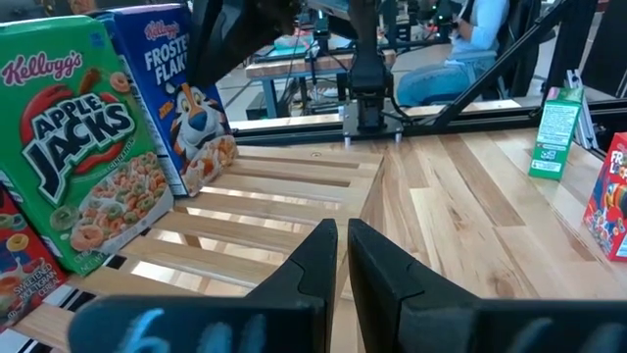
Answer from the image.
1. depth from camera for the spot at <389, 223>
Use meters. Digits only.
0.443
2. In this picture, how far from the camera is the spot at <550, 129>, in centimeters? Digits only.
45.1
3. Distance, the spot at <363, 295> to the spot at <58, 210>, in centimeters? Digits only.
16.0
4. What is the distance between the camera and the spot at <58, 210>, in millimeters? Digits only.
157
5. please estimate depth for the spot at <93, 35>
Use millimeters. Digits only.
160
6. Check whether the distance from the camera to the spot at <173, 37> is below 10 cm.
No
